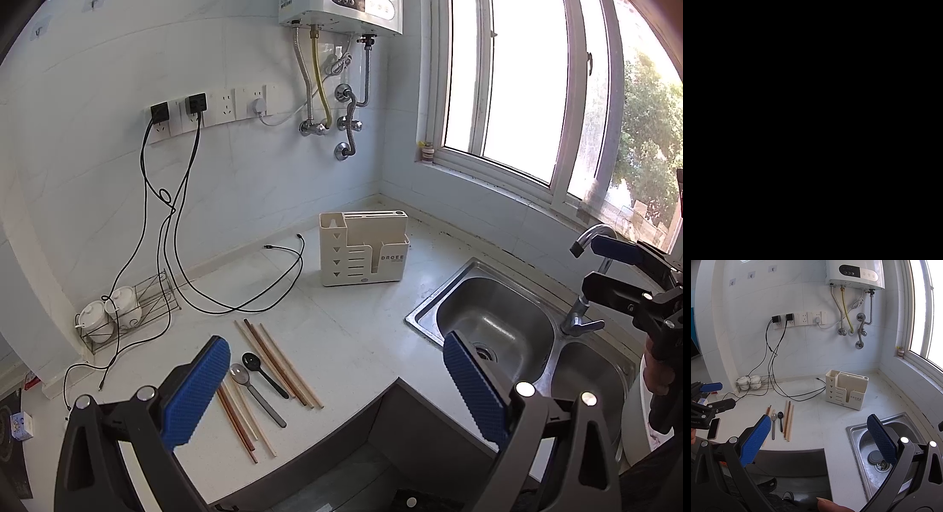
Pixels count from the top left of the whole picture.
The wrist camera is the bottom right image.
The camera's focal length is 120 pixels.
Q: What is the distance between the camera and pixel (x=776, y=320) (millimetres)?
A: Maybe 591 millimetres.
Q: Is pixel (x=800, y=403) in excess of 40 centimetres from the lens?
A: Yes.
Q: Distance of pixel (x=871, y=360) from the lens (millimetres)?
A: The depth is 877 millimetres.
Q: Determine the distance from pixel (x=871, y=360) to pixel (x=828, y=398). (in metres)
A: Estimated: 0.513 metres.
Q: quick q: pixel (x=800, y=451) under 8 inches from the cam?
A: No.
